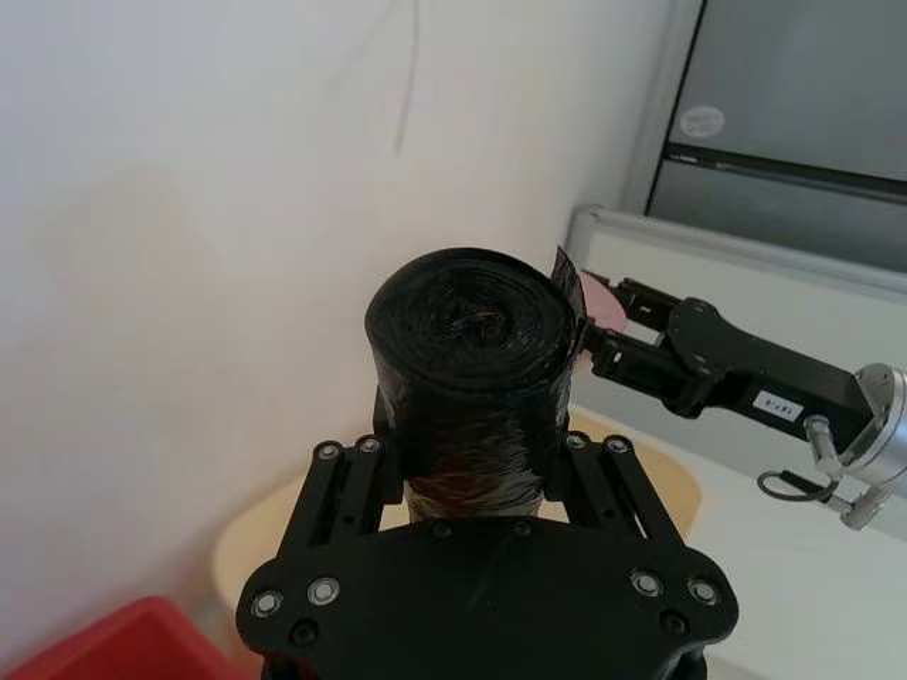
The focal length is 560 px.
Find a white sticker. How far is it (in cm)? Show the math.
Pixel: (775, 403)
Opposite edges: (756, 397), (798, 414)
Size in pixels = √((798 - 756)² + (414 - 397)²) = 45 px
Physical size ≈ 2.1 cm
Distance from the camera = focal length × physical size / size in pixels = 560 × 2.1 / 45 = 26.1 cm
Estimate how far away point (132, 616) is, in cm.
30.5
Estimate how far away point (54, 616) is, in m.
0.291
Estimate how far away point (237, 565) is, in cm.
34.2
